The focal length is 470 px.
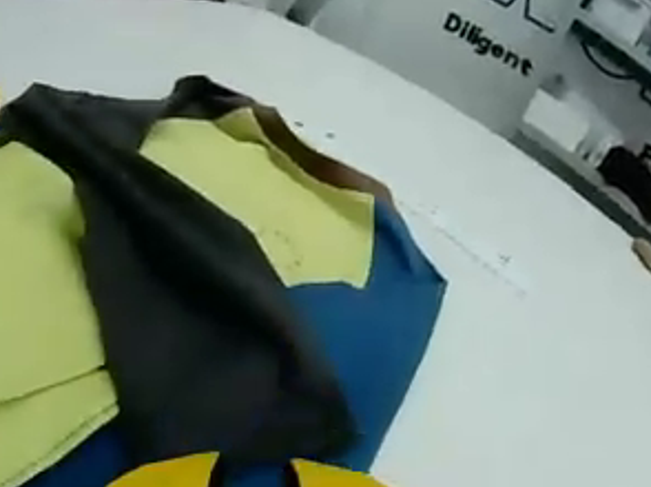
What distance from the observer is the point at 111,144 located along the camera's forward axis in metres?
0.20

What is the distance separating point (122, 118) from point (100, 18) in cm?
36.8

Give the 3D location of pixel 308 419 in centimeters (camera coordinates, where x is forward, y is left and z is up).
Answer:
(17.1, 0.5, -6.7)

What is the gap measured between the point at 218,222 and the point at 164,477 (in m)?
0.13

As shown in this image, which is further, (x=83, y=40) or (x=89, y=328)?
(x=83, y=40)

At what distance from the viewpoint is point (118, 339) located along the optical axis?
0.16 m

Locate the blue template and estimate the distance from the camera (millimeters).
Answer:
(388, 324), 243 millimeters

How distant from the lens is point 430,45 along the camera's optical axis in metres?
2.39

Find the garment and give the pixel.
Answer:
(78, 291)

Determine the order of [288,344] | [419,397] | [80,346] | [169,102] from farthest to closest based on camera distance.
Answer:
[169,102] > [419,397] > [288,344] > [80,346]

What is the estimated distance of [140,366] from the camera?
154mm

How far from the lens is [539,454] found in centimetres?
22.5

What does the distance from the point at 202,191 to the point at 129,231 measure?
0.09 meters

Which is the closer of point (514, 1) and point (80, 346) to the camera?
point (80, 346)

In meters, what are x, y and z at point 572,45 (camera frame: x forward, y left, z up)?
(2.071, -1.350, 1.016)

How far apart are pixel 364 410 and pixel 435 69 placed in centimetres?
254.1

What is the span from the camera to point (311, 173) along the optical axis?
337 millimetres

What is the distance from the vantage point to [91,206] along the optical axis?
187 millimetres

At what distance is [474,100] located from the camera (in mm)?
2410
